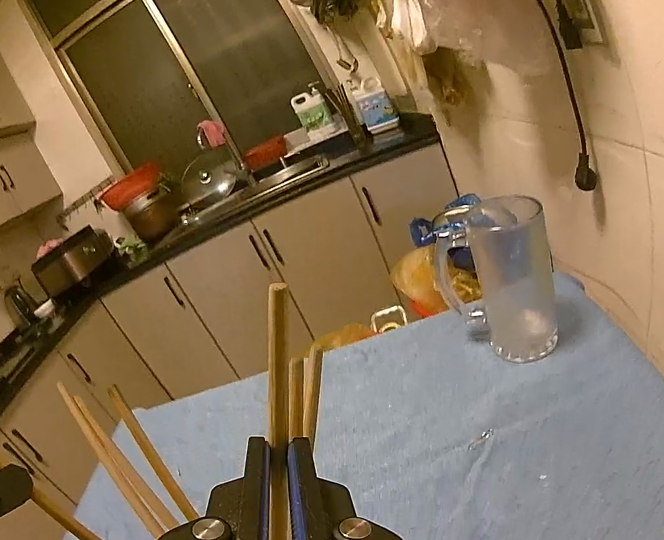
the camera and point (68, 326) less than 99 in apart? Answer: Yep
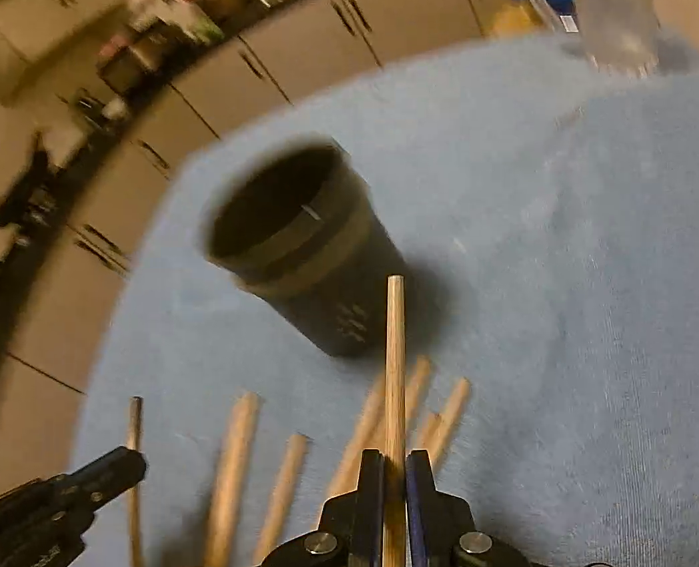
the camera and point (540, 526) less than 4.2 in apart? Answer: Nope
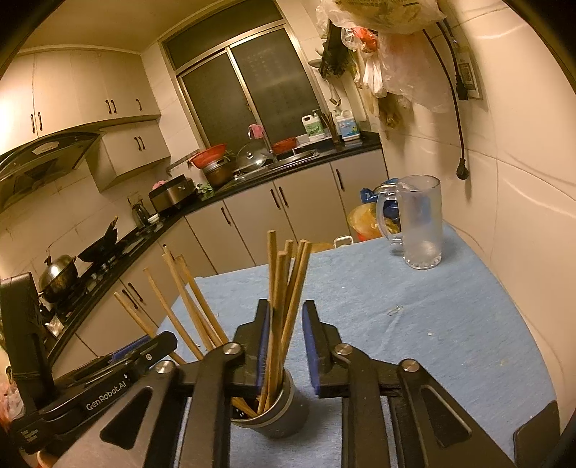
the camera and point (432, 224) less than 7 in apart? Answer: Nope
